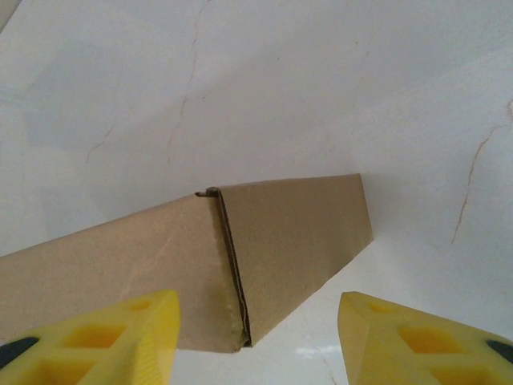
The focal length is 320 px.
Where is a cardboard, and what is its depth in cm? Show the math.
Location: (244, 252)
Opposite edges: (175, 200), (193, 349)
Size in the image = sqrt((193 - 175)^2 + (349 - 200)^2) = 150 px
Real size: about 4.9 cm
Depth = focal length * real size / size in the image = 320 * 4.9 / 150 = 10.5 cm
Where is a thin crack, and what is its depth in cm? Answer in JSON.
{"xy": [494, 128], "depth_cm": 18.4}
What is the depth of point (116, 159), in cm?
38.9
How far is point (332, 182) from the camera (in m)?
0.180
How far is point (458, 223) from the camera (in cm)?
19.6
